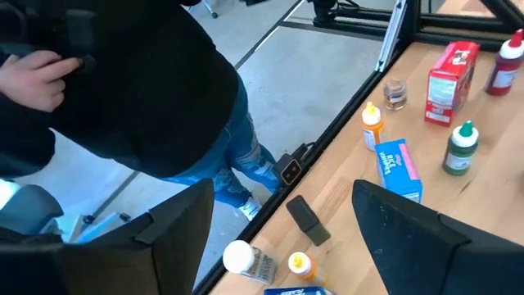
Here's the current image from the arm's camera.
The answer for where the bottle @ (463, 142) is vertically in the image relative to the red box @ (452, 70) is down.
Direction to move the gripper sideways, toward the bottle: right.
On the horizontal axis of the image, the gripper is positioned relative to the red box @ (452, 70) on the left.
